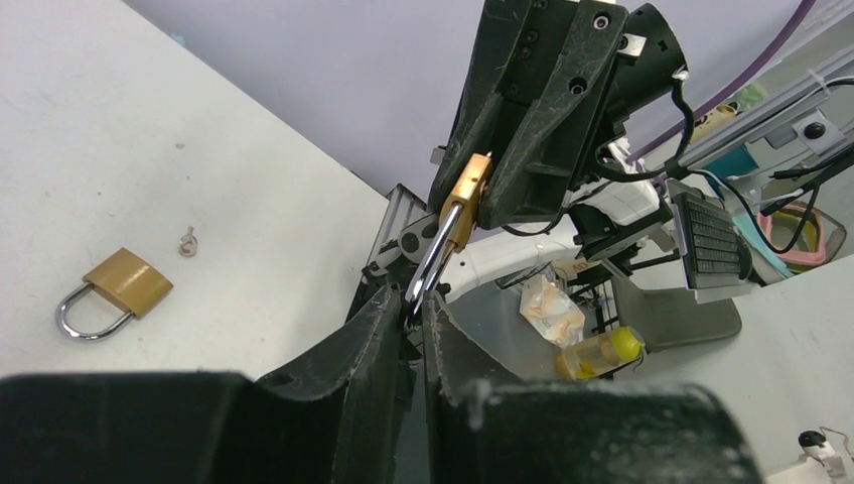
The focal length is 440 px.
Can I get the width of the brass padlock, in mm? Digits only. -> 62
